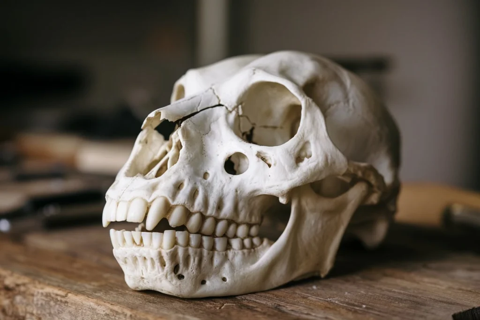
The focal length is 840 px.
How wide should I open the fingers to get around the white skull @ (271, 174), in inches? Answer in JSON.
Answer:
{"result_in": 5.1}
